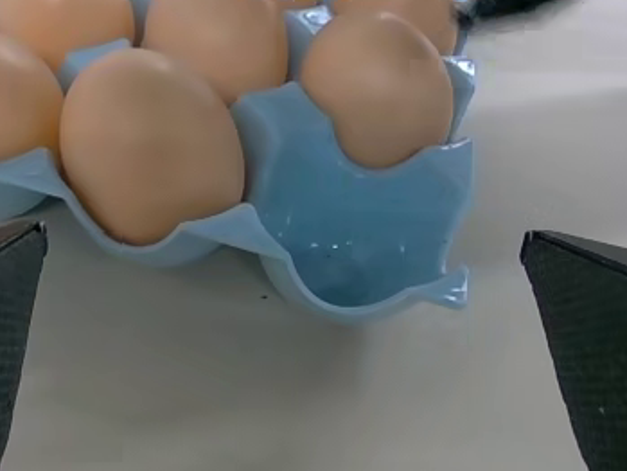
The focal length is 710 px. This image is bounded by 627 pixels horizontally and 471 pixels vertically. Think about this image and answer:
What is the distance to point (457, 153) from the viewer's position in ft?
0.50

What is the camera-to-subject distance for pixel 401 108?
0.504 feet

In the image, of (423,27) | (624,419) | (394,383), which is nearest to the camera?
(624,419)

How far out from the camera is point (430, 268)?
141 mm

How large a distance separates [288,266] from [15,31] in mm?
88

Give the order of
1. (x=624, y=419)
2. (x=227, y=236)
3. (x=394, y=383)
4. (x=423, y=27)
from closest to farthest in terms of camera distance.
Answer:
(x=624, y=419) < (x=227, y=236) < (x=394, y=383) < (x=423, y=27)

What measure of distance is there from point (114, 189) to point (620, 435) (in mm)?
88

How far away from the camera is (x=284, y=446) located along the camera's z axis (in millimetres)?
131

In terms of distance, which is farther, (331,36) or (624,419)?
(331,36)

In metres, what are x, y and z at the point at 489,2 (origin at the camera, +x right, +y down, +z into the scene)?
(0.044, -0.059, 0.182)

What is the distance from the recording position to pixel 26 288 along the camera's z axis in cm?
8.9

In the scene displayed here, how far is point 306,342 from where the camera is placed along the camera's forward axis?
0.15 m

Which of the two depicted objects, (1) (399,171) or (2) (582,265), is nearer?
(2) (582,265)

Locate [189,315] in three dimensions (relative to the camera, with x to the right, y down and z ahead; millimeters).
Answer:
(-26, 17, 149)

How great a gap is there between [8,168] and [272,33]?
0.223 feet

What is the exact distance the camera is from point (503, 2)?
17.9cm

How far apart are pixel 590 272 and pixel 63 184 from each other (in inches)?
3.45

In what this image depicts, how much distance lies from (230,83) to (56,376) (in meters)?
0.07

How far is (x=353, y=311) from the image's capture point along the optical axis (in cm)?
13.0

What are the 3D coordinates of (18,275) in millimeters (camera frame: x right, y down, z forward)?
(-37, 5, 86)

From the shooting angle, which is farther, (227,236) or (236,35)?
(236,35)

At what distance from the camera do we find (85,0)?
0.517 feet

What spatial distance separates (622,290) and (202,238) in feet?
0.23
